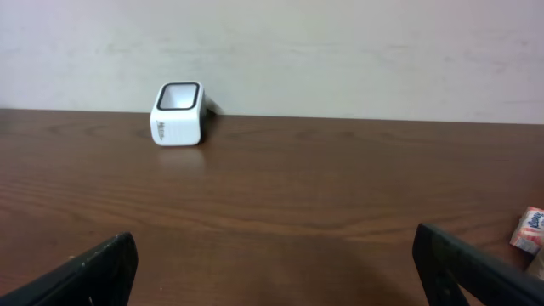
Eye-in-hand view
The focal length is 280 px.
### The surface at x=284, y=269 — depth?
Depth: 28 cm.

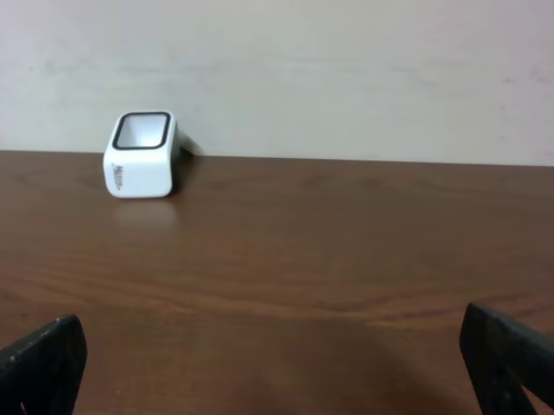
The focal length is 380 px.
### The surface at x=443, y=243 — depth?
Depth: 42 cm.

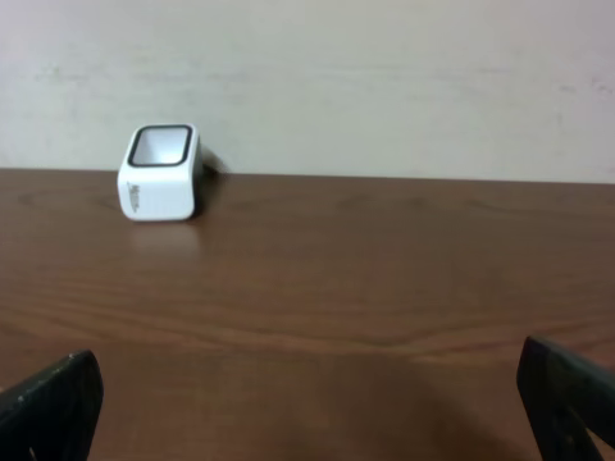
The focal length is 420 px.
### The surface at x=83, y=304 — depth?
Depth: 38 cm.

